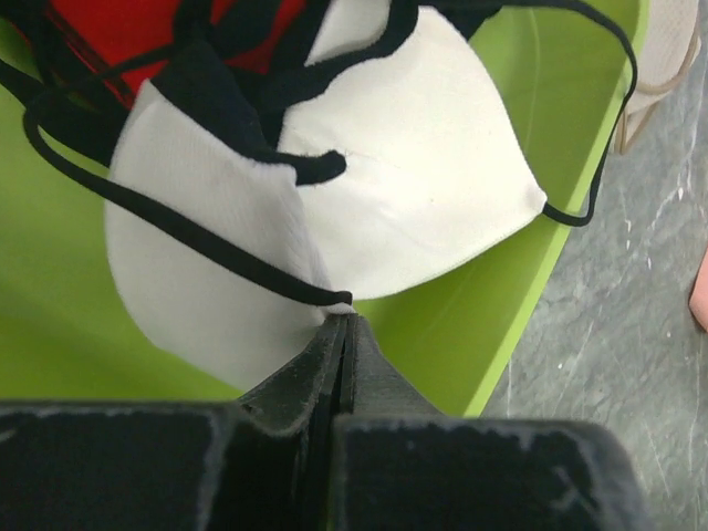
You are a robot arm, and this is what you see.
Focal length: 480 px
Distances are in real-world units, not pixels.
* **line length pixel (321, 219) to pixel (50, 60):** 4.4 inches
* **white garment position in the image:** (422, 167)
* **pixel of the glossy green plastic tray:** (2, 288)
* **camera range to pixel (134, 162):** 5.5 inches
